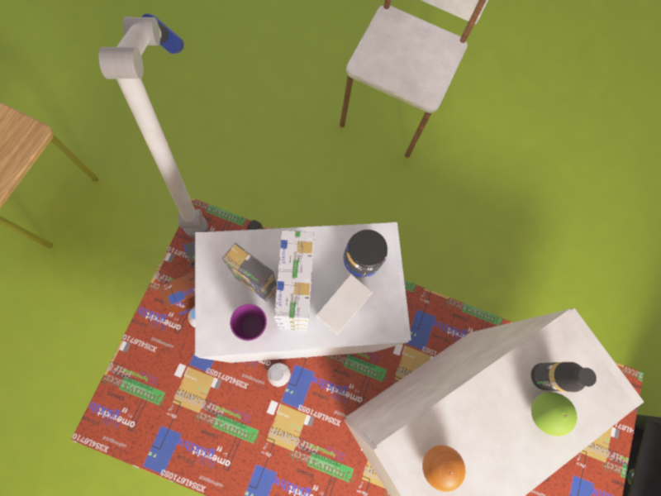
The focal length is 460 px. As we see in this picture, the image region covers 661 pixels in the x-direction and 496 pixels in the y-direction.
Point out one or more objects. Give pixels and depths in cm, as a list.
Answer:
- box (294, 280): 75.3 cm
- bottle (278, 374): 114.0 cm

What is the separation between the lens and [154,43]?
38.45 inches

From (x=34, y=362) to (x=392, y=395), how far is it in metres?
1.683

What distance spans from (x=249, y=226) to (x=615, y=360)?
1.913 metres

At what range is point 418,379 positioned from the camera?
1.190 metres

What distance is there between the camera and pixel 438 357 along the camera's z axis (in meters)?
1.345

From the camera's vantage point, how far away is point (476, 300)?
2.222 m

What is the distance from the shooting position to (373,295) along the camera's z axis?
0.976 metres

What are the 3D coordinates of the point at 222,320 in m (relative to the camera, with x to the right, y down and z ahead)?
(-0.222, 0.149, 0.941)

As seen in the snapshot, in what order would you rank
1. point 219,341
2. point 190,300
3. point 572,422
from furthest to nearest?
point 190,300
point 219,341
point 572,422

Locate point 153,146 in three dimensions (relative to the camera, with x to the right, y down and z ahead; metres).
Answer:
(-0.402, -0.229, 1.034)

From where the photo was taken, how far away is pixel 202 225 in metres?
1.431

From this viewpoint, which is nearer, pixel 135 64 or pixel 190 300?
pixel 135 64

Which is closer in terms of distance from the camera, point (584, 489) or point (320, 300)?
point (320, 300)

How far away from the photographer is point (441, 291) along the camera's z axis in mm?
2222

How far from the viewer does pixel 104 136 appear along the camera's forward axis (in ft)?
7.600

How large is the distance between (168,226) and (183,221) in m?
0.934

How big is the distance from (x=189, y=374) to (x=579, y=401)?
1012mm
